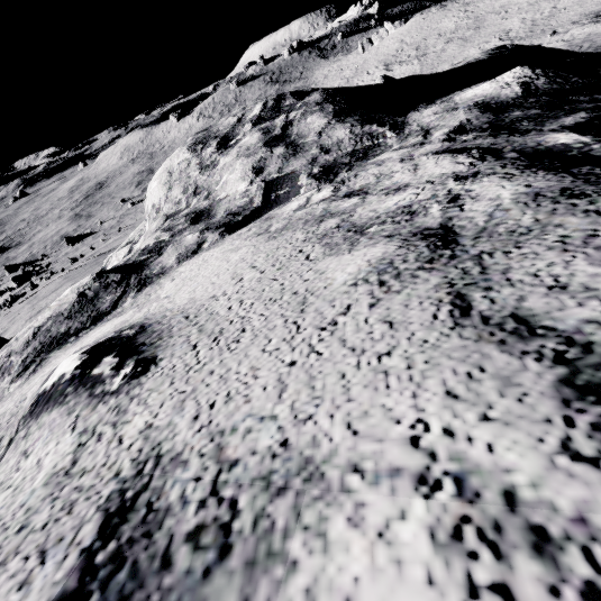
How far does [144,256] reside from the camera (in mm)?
4440

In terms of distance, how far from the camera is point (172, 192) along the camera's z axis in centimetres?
600

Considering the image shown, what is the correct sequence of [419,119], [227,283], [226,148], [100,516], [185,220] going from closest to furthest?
[100,516] < [227,283] < [419,119] < [185,220] < [226,148]

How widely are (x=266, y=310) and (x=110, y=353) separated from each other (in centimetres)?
91

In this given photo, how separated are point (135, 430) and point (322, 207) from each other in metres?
2.04

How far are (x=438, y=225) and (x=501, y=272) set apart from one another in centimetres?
56

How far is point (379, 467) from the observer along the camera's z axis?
33.6 inches

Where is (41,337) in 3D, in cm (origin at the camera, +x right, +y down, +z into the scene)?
(-265, 37, 349)

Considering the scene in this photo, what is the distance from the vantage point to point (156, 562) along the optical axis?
2.80ft

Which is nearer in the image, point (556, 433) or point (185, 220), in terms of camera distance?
point (556, 433)

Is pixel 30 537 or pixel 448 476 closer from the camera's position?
pixel 448 476

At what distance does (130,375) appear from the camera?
161 cm

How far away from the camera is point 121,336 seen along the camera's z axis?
204cm

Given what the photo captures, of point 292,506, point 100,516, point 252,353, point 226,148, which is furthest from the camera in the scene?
point 226,148

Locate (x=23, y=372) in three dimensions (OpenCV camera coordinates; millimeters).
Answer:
(-2525, 649, 3115)

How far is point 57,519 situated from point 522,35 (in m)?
53.9

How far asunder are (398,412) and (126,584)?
2.51 ft

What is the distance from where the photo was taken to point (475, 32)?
4855cm

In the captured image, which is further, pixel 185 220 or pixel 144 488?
pixel 185 220

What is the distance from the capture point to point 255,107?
6.42 m

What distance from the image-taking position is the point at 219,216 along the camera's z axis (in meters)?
4.43

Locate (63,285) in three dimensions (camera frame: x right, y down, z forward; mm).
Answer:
(-7036, -442, 10171)

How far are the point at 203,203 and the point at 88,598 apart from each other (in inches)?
191
